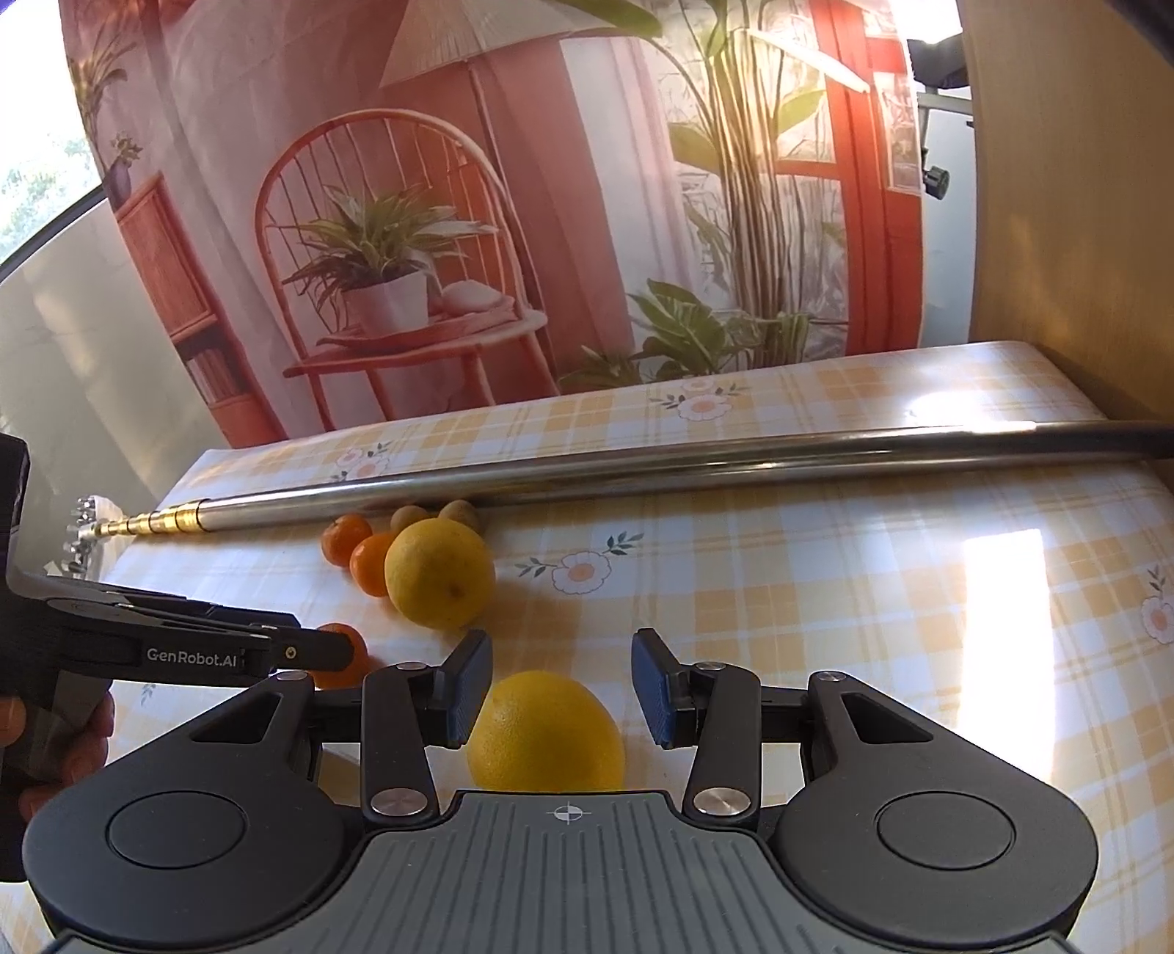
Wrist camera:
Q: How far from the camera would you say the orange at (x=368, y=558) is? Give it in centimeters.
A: Somewhere near 28.9 cm.
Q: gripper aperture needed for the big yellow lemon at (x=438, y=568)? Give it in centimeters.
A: Best guess: 5.5 cm.
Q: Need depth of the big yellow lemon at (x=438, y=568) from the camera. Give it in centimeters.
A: It's about 24.6 cm away.
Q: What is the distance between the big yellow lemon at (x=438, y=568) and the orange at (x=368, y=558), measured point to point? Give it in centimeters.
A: About 6.6 cm.
